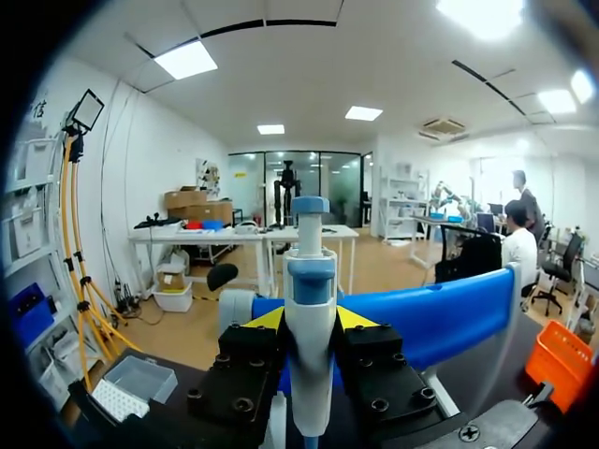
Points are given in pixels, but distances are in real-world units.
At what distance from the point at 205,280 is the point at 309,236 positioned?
2.334m

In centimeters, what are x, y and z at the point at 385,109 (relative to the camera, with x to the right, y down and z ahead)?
(135.6, -220.4, 284.1)

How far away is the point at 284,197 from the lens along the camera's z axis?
300.7 cm

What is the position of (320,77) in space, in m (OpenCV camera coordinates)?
(0.156, -2.066, 2.015)

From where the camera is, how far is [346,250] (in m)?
3.743

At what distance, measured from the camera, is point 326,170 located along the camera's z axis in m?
5.683

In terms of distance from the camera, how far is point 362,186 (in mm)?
5730

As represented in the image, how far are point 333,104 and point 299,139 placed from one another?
8.433ft

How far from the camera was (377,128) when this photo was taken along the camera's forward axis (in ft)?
12.841

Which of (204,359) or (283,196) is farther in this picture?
(283,196)

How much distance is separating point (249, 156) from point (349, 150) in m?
3.033

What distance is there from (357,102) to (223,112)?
2423 millimetres

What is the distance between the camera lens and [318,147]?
5.530 m

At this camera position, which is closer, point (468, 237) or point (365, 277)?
point (468, 237)

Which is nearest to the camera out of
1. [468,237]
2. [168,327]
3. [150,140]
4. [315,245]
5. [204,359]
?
[315,245]

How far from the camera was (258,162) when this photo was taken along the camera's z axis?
553.0cm

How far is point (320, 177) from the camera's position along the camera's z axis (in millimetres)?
5694

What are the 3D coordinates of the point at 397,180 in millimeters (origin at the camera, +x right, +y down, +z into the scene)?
(2028, -1234, 4122)

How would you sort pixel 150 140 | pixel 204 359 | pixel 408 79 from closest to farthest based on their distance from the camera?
pixel 204 359 < pixel 408 79 < pixel 150 140

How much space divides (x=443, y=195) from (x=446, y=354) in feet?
9.603

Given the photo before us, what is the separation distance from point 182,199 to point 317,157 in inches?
162.11

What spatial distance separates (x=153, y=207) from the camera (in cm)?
221.4

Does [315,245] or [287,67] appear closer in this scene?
[315,245]
